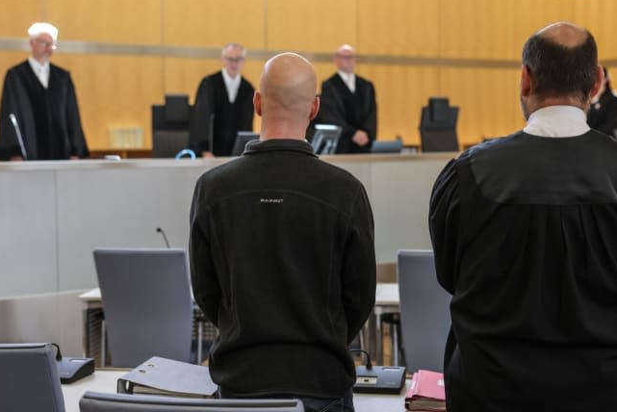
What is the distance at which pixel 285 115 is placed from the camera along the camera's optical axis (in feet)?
6.22

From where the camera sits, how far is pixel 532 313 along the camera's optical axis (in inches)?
65.7

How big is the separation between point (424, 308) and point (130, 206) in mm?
2498

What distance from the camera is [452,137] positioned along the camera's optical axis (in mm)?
8702

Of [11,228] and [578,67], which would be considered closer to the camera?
[578,67]

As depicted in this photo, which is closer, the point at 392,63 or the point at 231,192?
the point at 231,192

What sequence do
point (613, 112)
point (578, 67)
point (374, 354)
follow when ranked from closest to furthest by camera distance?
point (578, 67), point (374, 354), point (613, 112)

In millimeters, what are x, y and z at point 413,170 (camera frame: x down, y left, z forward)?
(-250, -746, 6633)

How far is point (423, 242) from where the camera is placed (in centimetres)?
664

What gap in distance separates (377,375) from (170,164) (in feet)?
11.5

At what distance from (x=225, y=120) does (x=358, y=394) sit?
18.7ft

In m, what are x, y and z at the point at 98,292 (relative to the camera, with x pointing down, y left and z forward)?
(0.39, 0.96, 4.28)

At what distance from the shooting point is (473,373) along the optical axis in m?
1.73

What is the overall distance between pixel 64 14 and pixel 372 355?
19.2ft

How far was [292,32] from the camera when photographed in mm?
10184

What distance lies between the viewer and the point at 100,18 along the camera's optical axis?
9047 millimetres

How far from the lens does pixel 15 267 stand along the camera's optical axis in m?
5.23

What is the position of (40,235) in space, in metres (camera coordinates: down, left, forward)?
(0.17, 1.51, 5.29)

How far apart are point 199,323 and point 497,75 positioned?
27.2ft

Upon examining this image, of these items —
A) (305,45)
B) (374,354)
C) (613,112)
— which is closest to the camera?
(374,354)

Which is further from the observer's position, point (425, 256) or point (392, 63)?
point (392, 63)

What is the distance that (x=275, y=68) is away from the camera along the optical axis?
1884 mm

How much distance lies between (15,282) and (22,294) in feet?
0.26
